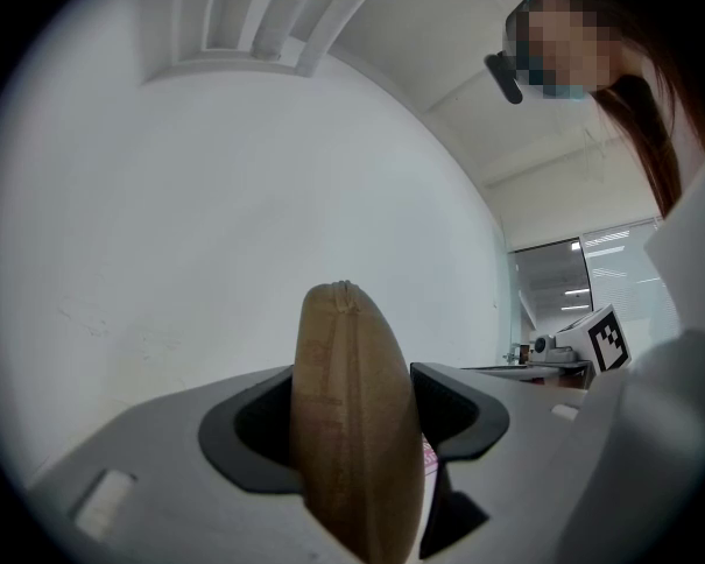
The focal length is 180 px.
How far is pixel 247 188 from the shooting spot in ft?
1.257

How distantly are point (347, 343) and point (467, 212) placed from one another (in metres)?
1.367

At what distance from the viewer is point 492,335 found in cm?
108.1

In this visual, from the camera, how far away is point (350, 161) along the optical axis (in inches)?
22.16

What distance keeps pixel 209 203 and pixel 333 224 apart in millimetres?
333

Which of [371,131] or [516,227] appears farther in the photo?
[516,227]

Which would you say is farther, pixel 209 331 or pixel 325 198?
pixel 325 198

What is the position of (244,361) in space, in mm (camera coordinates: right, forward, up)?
(-239, 336, -176)

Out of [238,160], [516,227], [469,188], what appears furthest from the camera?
[516,227]

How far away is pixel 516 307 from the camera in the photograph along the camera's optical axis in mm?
1515

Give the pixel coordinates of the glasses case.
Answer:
[353, 434]

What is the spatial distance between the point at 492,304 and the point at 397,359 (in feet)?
4.814

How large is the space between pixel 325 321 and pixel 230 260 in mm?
383

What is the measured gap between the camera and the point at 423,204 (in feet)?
2.490

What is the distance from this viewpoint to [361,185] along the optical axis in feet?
1.885

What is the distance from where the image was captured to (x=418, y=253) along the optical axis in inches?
27.15

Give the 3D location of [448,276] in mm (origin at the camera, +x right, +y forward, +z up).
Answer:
(467, 794, 25)

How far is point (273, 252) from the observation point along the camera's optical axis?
0.404 m
